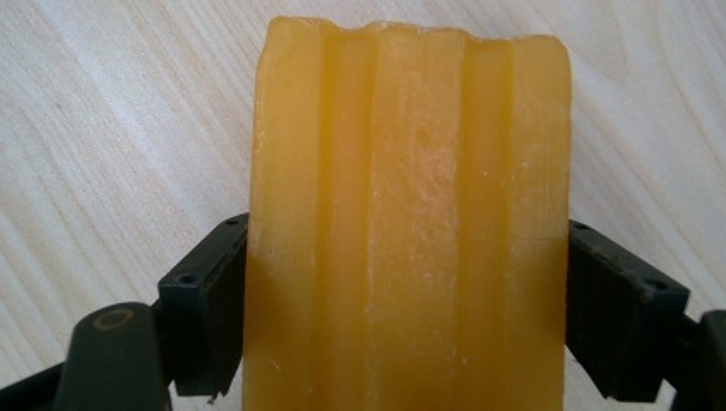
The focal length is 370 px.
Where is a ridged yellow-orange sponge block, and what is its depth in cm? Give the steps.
Position in the image: (406, 254)
Edge pixels: (251, 214), (566, 223)
Size in the image = √((566 - 251)² + (223 - 214)²) = 315 px
Physical size ≈ 6.4 cm
Depth = focal length × physical size / size in the image = 370 × 6.4 / 315 = 7.5 cm
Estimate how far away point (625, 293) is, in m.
0.07
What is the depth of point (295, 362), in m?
0.07
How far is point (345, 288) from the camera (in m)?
0.07
